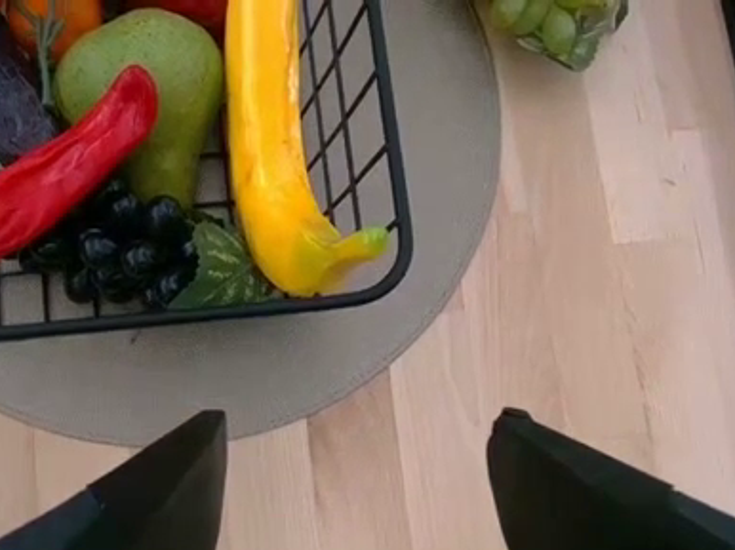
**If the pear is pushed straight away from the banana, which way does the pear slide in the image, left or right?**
Left

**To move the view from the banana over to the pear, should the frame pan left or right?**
Left

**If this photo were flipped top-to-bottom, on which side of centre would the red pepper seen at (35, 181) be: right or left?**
Left

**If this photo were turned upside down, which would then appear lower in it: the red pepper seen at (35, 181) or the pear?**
The pear

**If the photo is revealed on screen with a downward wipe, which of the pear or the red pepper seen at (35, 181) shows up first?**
The pear

